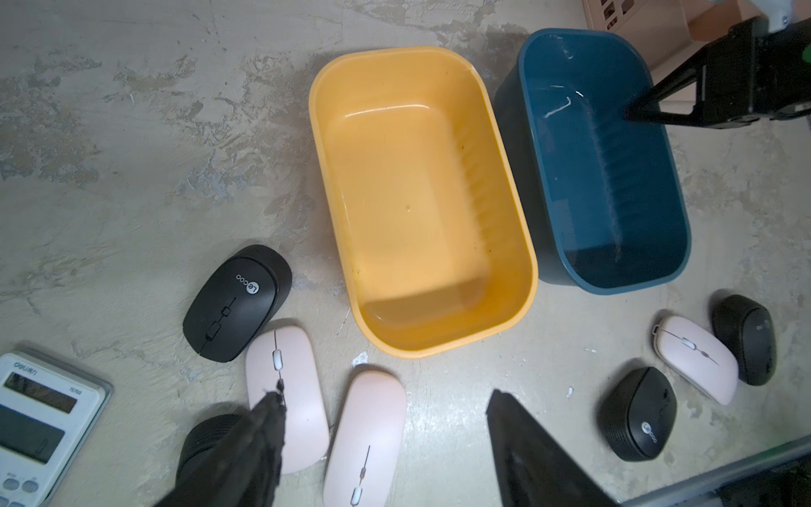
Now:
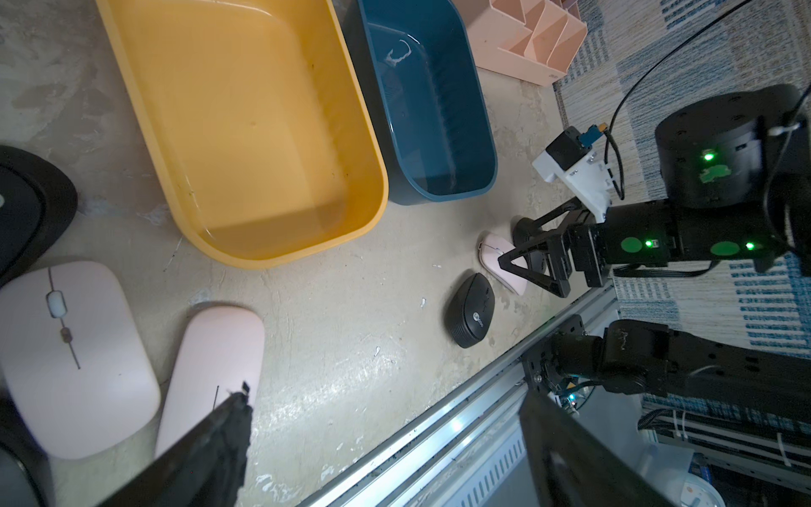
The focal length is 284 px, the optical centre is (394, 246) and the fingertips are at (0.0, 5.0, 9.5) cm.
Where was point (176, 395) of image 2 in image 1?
[340, 444]
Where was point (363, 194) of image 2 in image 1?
[508, 280]
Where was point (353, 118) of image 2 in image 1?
[501, 200]
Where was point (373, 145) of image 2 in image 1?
[523, 232]
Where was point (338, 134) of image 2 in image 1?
[483, 212]
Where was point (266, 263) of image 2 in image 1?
[414, 354]
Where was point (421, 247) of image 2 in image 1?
[570, 327]
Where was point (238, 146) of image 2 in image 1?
[394, 229]
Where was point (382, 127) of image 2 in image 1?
[533, 205]
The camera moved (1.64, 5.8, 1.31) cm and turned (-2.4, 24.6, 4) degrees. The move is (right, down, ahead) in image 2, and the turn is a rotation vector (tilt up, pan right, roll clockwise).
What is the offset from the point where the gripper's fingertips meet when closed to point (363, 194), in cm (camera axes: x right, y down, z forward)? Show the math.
Match in image 1: (508, 280)
Lens distortion: small, but non-square pixels can throw off triangulation
Depth by eye: about 27.6 cm
Right of the camera: about -3.0 cm
Down from the camera: about -4.7 cm
Offset = (right, down, depth) - fingertips = (-3.0, -4.7, 27.6) - (0.0, 5.0, 9.5) = (-3.0, -9.7, 18.1) cm
If I closed now, would that point be between the fingertips? no
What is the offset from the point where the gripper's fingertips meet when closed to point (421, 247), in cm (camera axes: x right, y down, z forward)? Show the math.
Match in image 1: (570, 327)
Lens distortion: small, but non-square pixels can throw off triangulation
Depth by eye: about 35.3 cm
Right of the camera = (x - centre x) * depth / focal length = (421 - 394) * 35.3 / 284 = 3.4 cm
Down from the camera = (y - centre y) * depth / focal length = (247 - 246) * 35.3 / 284 = 0.1 cm
Offset = (right, down, depth) - fingertips = (3.4, 0.1, 35.3) - (0.0, 5.0, 9.5) = (3.4, -4.9, 25.8) cm
If I closed now, would that point be between the fingertips? no
